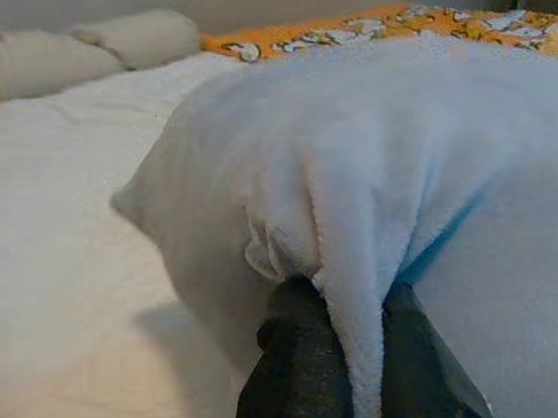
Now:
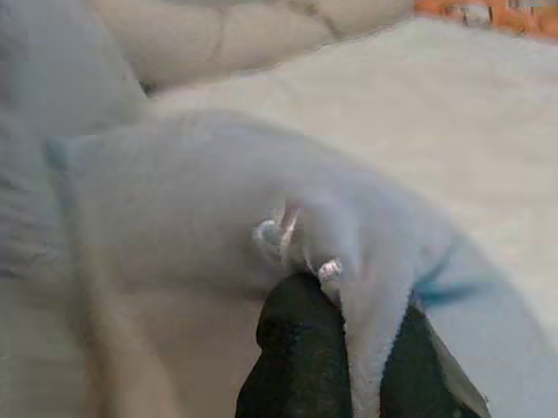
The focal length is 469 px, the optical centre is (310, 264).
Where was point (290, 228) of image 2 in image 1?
moved
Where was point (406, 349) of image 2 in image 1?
on the gripper
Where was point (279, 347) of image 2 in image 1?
on the gripper
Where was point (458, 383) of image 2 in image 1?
on the gripper
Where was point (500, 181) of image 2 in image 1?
hidden
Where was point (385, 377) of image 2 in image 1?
on the gripper
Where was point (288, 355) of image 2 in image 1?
on the gripper
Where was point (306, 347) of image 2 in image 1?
on the gripper
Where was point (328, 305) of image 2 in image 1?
on the gripper
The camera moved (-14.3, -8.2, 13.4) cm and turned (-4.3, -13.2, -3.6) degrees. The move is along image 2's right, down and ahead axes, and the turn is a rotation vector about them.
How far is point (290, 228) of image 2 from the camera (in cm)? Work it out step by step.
In image 1: it moved, so can't triangulate
Estimated depth ≈ 9.2 cm
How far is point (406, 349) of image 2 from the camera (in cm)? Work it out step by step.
In image 1: it moves with the camera, so can't triangulate
Estimated depth ≈ 6.7 cm
